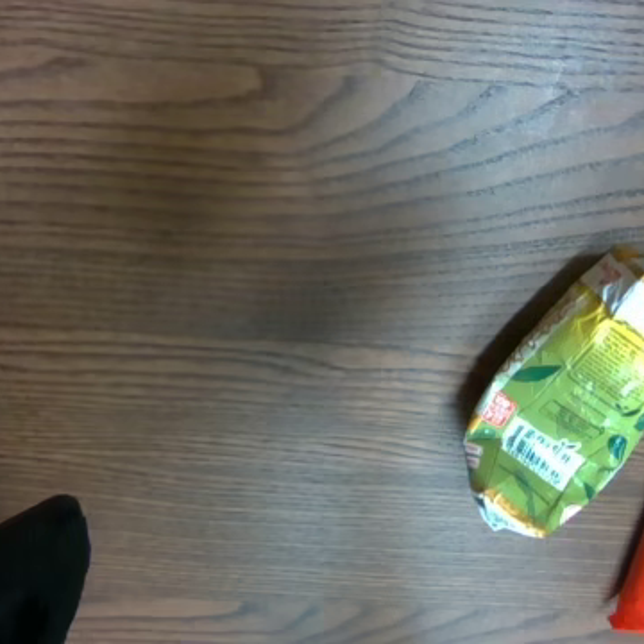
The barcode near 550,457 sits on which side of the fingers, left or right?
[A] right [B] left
A
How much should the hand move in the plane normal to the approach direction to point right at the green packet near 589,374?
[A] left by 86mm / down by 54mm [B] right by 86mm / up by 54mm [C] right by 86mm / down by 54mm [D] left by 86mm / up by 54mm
C
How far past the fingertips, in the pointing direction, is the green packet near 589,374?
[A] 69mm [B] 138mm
B
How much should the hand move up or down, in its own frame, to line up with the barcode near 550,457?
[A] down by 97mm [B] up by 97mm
A
